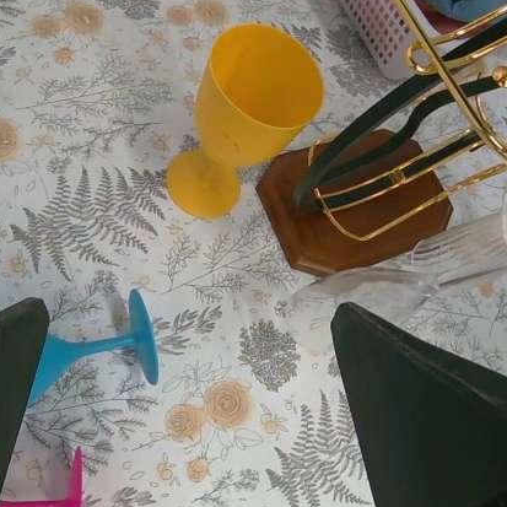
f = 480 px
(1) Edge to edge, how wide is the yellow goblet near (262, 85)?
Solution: 0.071 m.
